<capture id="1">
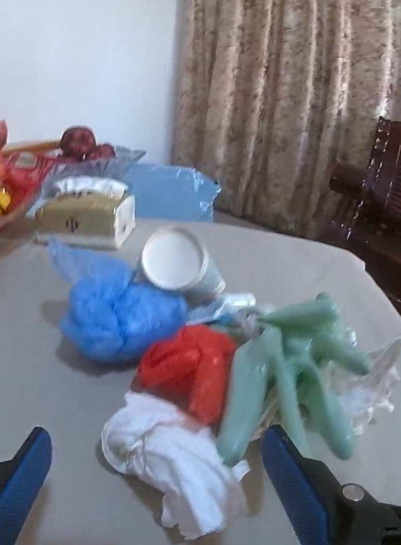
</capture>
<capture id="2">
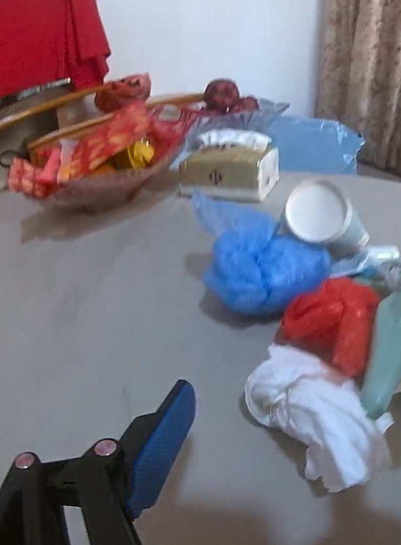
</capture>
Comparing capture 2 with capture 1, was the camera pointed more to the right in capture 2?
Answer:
No.
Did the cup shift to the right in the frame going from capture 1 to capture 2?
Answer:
Yes.
